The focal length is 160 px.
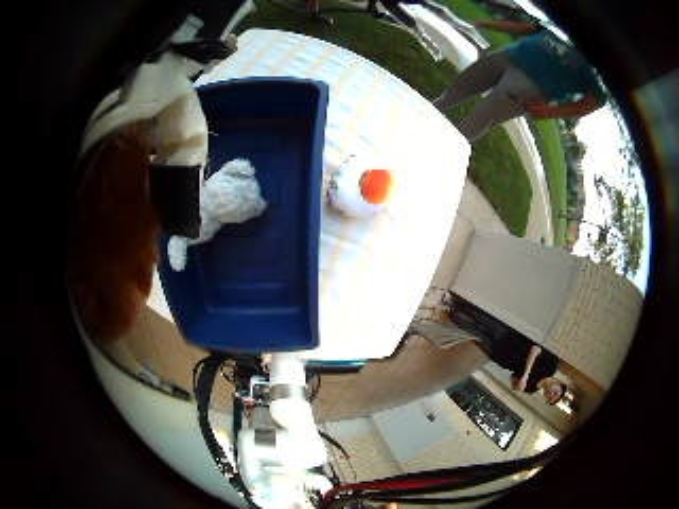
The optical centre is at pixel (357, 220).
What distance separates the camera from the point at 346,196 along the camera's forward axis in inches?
9.19

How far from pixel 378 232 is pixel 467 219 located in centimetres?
167.6

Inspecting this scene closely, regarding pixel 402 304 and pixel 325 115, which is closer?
pixel 325 115

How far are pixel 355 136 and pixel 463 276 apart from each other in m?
1.86

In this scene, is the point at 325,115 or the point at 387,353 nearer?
the point at 325,115

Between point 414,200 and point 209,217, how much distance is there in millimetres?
381

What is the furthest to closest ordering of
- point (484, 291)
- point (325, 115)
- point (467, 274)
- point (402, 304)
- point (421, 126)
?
1. point (467, 274)
2. point (484, 291)
3. point (402, 304)
4. point (421, 126)
5. point (325, 115)

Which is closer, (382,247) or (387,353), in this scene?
(382,247)

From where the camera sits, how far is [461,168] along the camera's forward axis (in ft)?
1.25

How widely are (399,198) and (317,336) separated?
11.99 inches

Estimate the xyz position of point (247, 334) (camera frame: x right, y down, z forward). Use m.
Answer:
(-0.178, 0.166, 0.207)

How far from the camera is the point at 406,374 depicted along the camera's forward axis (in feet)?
5.60

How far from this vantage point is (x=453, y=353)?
6.596 ft

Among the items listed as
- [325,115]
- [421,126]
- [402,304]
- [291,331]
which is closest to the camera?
[325,115]

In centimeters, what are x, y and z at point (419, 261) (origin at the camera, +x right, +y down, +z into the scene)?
(16.7, 6.9, 38.3)

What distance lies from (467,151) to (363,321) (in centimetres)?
56.6

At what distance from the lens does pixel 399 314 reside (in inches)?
15.66

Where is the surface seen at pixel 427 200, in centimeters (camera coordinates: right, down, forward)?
(17.9, -8.3, 35.7)

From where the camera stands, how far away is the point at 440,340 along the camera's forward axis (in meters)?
0.45

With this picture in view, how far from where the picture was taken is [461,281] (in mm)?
1523

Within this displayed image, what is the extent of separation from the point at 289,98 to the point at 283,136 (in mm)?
69

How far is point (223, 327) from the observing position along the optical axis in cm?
20.1

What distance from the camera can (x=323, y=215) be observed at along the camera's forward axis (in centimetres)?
28.3
